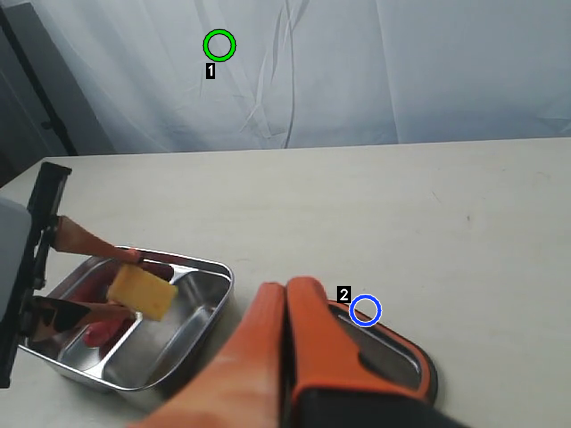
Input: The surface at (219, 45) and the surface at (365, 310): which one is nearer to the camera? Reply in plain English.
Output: Should be the surface at (365, 310).
